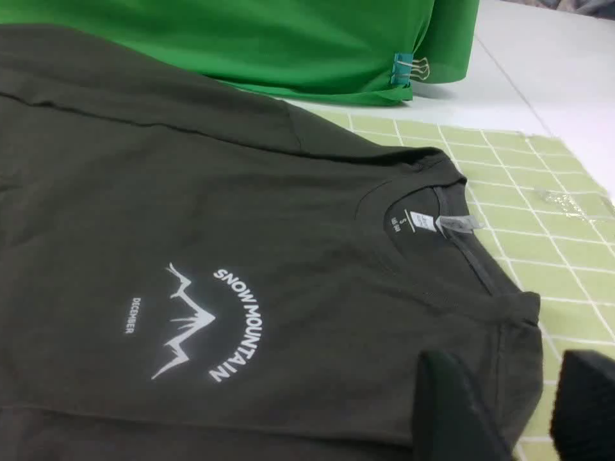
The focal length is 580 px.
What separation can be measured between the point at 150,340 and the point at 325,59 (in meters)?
0.42

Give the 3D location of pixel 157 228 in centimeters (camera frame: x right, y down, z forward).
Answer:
(-10.2, -0.2, 39.4)

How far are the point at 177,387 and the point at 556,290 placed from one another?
0.27 m

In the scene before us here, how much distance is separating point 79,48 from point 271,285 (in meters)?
0.38

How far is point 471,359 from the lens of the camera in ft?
1.11

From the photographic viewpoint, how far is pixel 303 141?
536 mm

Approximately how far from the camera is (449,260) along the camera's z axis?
41.9 centimetres

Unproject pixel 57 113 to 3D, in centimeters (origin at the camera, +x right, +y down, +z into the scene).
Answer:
(-21.8, -10.3, 51.0)

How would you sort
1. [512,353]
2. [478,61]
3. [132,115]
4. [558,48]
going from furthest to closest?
[558,48] → [478,61] → [132,115] → [512,353]

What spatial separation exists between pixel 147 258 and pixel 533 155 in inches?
16.29

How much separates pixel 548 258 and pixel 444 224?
8.0cm

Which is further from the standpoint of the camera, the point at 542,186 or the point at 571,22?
the point at 571,22

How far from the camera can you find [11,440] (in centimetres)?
24.9

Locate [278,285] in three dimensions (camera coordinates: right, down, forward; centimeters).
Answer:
(-1.8, 3.5, 36.5)

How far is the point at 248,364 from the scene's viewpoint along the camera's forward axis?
307mm

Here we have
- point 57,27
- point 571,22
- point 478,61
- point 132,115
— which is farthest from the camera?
point 571,22

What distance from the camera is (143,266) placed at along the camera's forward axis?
0.36m

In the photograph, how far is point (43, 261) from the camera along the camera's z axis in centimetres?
34.8

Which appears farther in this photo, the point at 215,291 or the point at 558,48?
the point at 558,48

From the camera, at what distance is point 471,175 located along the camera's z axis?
0.54m

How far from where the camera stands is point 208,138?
516 mm

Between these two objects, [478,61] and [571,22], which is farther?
[571,22]
